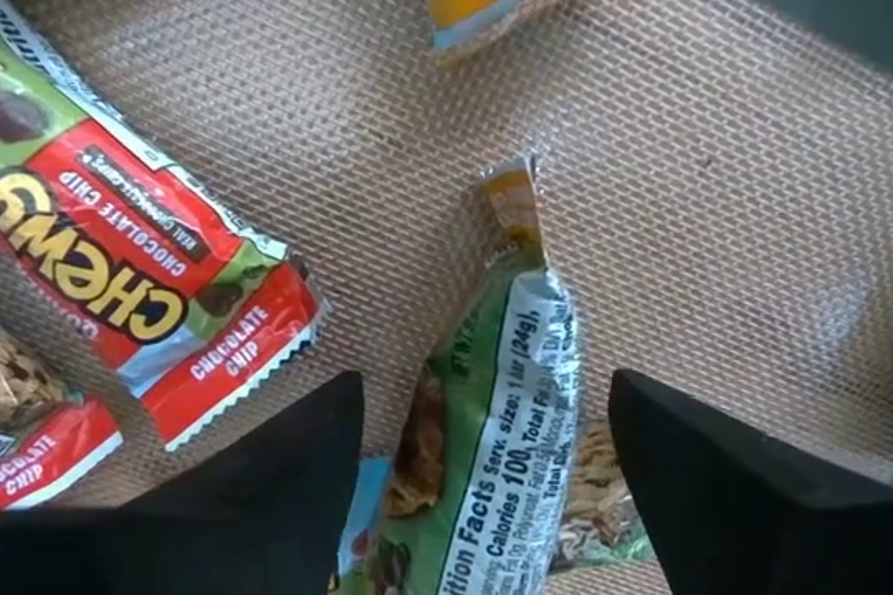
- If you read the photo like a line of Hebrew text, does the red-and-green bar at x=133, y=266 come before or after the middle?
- After
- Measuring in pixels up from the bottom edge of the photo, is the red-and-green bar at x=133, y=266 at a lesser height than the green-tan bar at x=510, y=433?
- No
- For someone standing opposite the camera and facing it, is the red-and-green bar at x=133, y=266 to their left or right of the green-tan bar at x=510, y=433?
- Right
